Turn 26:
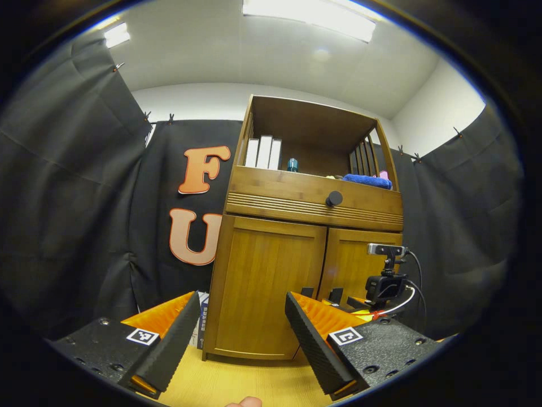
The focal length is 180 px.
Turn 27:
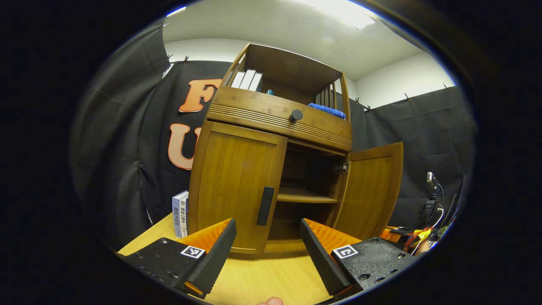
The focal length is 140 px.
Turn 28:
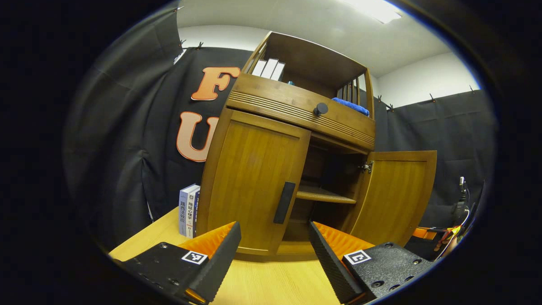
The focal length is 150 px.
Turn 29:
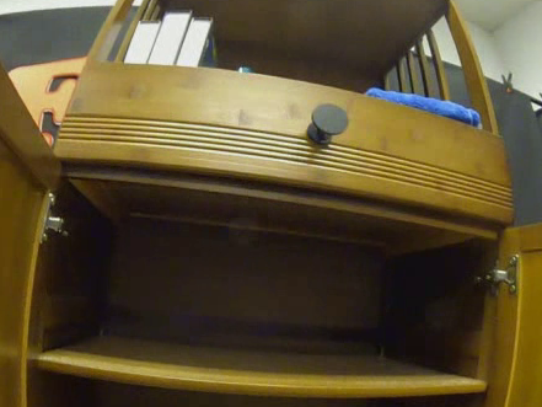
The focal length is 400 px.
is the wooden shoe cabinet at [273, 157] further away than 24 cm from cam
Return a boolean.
True
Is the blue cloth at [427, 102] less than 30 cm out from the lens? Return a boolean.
False
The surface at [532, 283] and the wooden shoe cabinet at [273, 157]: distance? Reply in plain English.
Around 33.1 cm.
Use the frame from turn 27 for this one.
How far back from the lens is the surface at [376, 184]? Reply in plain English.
Around 32.4 cm.
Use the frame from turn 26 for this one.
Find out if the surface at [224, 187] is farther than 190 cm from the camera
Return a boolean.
False
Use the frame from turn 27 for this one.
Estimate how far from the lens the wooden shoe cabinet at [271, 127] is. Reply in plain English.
About 41.4 cm from the camera.
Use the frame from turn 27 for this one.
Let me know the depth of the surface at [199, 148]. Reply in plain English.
About 36.6 cm from the camera.
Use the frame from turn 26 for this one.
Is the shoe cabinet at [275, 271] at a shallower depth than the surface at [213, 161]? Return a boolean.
True
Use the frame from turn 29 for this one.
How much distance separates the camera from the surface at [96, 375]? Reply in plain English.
31.8 cm from the camera.
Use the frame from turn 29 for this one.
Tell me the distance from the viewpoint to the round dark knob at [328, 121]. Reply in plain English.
Maybe 38.6 cm.
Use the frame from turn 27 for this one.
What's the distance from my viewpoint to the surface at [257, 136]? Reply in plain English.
Close to 40.5 cm.
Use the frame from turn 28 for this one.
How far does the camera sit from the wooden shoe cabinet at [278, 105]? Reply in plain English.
Approximately 40.9 cm.
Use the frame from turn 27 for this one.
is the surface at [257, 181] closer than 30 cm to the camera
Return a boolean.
False
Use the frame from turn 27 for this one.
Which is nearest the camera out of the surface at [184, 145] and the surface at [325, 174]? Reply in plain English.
The surface at [325, 174] is closer to the camera.
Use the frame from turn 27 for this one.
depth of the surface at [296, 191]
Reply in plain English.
Maybe 60.6 cm.
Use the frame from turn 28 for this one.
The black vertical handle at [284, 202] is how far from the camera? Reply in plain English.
It's about 38.4 cm away.
